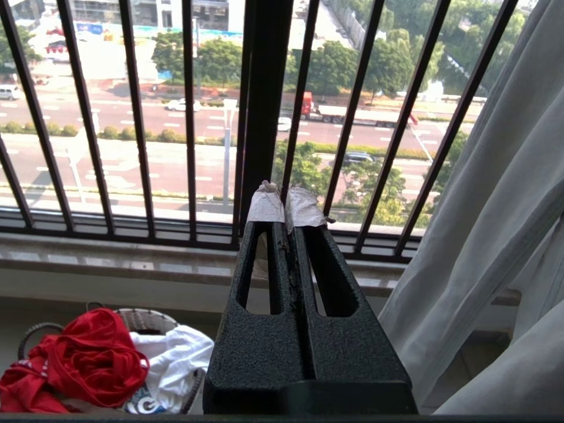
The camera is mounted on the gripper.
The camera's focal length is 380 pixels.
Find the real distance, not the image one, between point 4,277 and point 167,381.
73.8cm.
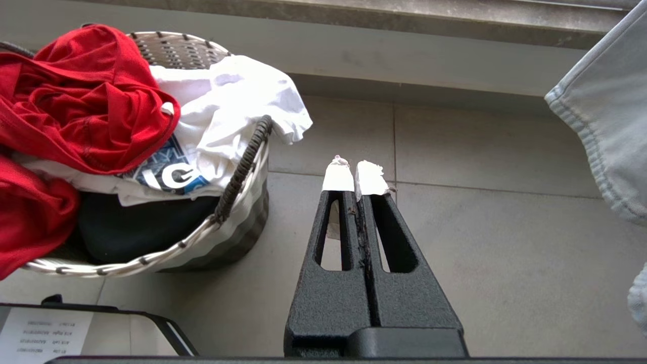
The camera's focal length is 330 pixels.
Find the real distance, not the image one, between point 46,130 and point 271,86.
26.6cm.
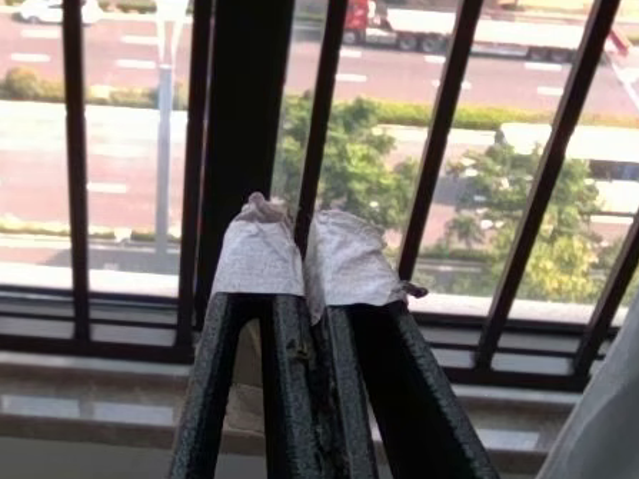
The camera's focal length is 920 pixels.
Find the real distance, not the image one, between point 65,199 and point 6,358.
24.3cm.
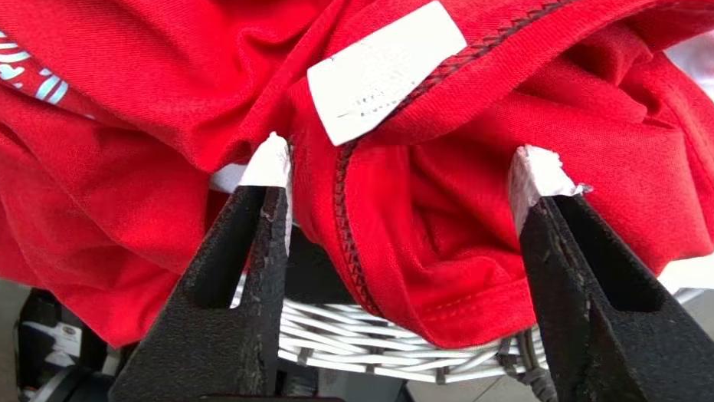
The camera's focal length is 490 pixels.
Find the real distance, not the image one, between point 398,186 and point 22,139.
12.0cm.
